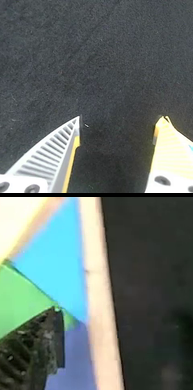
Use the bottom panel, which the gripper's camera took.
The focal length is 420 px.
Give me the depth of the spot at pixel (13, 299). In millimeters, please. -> The spot at pixel (13, 299) sits about 163 mm away.
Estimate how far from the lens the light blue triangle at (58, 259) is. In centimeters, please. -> I'd say 16.1 cm.
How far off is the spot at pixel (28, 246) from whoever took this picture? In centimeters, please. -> Maybe 15.6 cm.
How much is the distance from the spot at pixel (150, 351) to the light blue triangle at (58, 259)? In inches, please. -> Just about 2.4 in.
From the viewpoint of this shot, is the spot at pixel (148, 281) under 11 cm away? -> no
